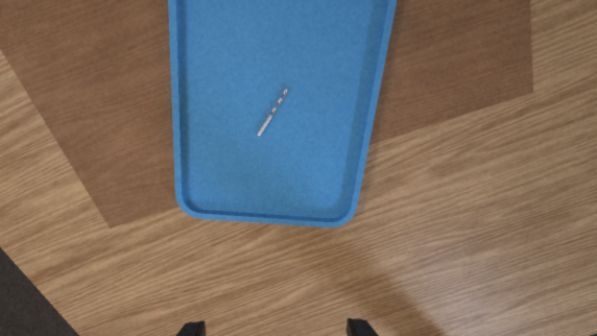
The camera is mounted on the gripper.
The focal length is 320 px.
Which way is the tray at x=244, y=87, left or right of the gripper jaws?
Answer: left
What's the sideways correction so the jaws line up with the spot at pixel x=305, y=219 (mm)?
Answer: 34mm right
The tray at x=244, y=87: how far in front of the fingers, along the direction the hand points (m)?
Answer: 0.265m
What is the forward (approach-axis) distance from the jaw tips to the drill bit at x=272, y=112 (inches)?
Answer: 10.3in
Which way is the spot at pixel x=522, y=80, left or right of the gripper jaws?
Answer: right
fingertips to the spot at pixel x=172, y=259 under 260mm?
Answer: no
